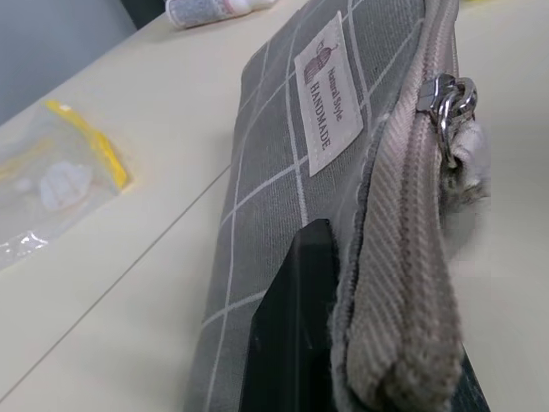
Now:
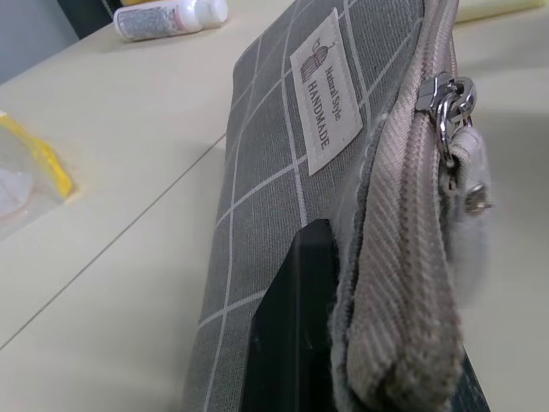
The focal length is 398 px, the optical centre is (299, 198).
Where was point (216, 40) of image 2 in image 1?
[265, 22]
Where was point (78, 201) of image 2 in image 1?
[132, 192]
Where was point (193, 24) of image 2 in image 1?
[242, 6]
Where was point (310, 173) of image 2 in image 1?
moved
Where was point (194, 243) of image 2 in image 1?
hidden
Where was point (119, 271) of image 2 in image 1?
[169, 264]
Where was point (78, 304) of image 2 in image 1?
[131, 297]
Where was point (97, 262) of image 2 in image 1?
[149, 254]
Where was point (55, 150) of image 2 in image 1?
[112, 142]
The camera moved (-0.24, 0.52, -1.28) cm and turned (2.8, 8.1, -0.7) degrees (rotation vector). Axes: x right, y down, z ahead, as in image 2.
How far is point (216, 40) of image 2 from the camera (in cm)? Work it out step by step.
In image 1: (265, 22)
Lens distortion: small
Corrected for the turn = (265, 22) rotated by (-2.8, -8.1, 0.7) degrees = (211, 41)
Parallax in x = 211 − 216 = -5 px, too small to triangulate
Estimated depth ≈ 42.3 cm
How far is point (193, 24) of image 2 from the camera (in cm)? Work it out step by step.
In image 1: (242, 6)
Lens distortion: small
Corrected for the turn = (242, 6) rotated by (-2.8, -8.1, 0.7) degrees = (187, 23)
Parallax in x = 187 − 193 = -6 px, too small to triangulate
Estimated depth ≈ 44.3 cm
